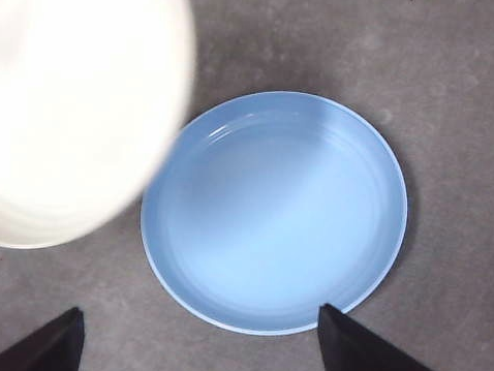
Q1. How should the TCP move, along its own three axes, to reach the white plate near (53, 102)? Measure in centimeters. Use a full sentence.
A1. The gripper should go 8.9 cm left, 3.0 cm up and 18.1 cm forward.

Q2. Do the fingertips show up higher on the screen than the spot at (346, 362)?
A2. Yep.

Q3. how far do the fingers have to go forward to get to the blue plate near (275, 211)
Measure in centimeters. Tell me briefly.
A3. That'd be 24.1 cm.

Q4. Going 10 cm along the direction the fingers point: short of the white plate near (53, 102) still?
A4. yep

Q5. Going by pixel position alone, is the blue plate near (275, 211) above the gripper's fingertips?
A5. Yep.

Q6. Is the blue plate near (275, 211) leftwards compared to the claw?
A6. nope

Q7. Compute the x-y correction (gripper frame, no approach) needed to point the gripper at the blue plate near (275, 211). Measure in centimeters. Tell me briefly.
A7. It's 5.9 cm right and 6.4 cm down.

